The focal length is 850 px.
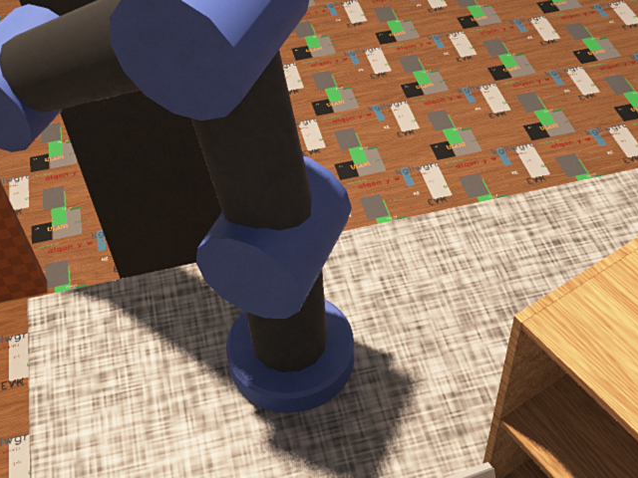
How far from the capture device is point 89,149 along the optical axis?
1.78 m

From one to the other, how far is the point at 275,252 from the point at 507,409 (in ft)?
0.72

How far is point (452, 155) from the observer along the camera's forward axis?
2.37 meters

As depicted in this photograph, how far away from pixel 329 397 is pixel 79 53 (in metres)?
0.40

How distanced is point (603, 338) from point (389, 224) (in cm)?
45.6

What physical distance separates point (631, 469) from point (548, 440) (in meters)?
0.06

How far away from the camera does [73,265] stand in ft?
7.12

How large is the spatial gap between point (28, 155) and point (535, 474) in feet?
6.65

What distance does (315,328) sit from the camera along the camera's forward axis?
0.80 metres

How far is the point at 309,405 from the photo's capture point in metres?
0.83

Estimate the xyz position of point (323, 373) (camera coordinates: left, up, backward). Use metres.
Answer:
(-0.004, -0.131, -0.824)

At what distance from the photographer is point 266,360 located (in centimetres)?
82.3

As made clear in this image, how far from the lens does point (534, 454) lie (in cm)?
64.8

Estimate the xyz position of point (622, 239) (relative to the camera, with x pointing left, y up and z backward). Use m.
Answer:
(-0.344, -0.001, -0.963)

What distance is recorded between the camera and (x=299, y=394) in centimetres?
81.3

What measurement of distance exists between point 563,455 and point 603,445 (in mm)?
32

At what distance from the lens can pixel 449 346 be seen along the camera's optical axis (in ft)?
2.89

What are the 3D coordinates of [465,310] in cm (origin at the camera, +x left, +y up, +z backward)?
(-15.7, -7.6, -90.9)
